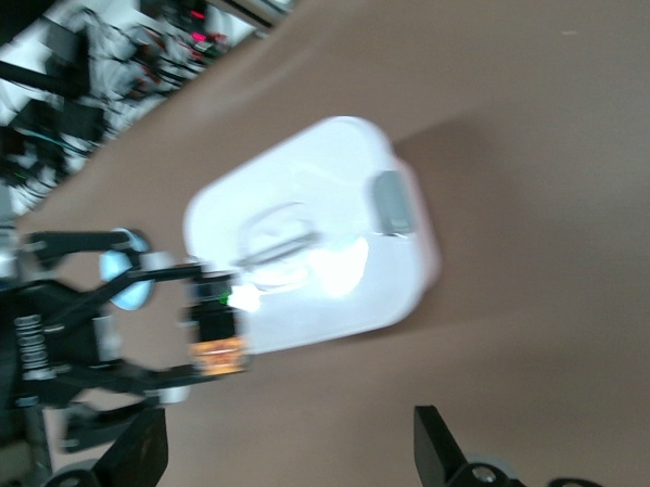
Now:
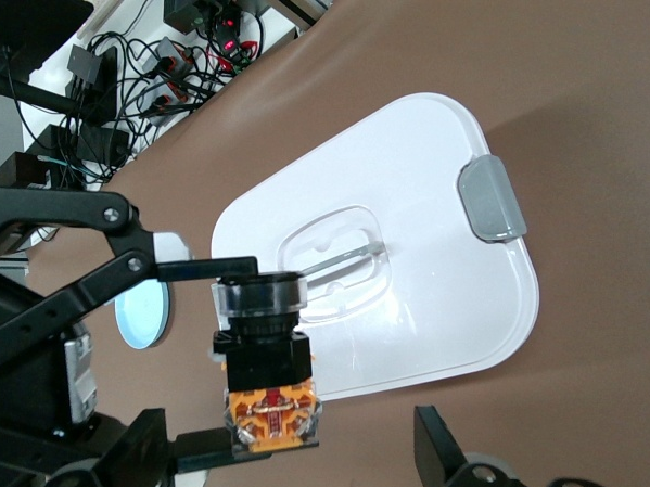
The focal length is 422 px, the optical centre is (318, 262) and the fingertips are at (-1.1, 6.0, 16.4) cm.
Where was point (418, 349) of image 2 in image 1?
[341, 312]
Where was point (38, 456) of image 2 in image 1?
[88, 379]
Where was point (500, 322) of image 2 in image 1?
[396, 292]
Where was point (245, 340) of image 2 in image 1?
[198, 314]
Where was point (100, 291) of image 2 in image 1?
[114, 290]
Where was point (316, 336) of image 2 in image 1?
[269, 301]
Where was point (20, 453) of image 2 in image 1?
[78, 378]
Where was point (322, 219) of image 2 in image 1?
[272, 212]
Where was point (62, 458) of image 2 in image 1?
[99, 379]
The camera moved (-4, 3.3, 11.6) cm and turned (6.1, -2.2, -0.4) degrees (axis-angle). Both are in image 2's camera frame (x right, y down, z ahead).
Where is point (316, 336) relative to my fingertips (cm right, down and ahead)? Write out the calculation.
In image 1: (269, 301)
Lens distortion: small
Corrected for the turn = (269, 301) rotated by (-6.1, 2.2, 0.4) degrees = (284, 346)
Parallax in x = 284 - 316 = -32 px
Pixels from centre = 284 - 318 = -34 px
Depth = (focal length * move right - pixels from centre * move ahead) / parallax = (422 * (-4) - (-34) * 11.6) / (-32) = (-1688 - (-394.4)) / (-32) = -1293.6 / (-32) = 40.4 cm
Right of the camera = (x - centre x) * depth / focal length = (316 - 318) * 40.4 / 422 = -0.2 cm
Down from the camera = (y - centre y) * depth / focal length = (336 - 262) * 40.4 / 422 = 7.1 cm
Offset = (right, down, depth) - fingertips = (-0.2, 7.1, 40.4) - (-1.1, 6.0, 16.4) = (0.9, 1.1, 24.0) cm
If I closed now, would that point be between the fingertips? no
